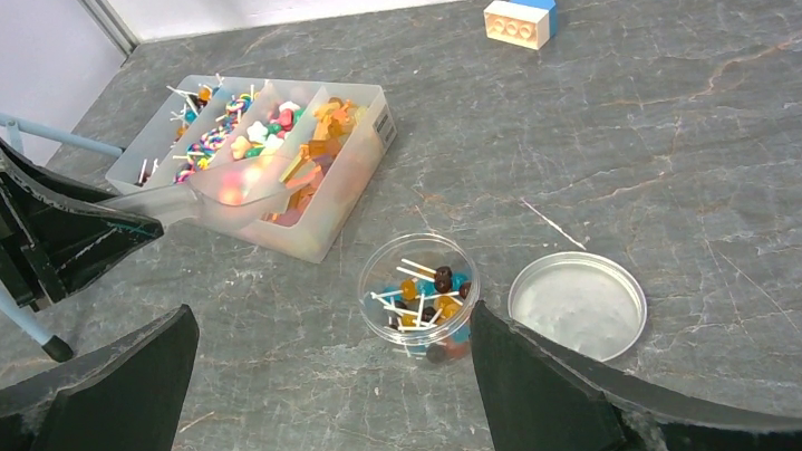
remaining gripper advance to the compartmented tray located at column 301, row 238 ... 19.2 cm
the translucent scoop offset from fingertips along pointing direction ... 27.8 cm
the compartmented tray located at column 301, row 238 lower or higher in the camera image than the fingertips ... higher
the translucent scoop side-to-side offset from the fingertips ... left: 10.3 cm
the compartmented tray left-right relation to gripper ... left
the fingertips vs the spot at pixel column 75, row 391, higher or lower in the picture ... higher
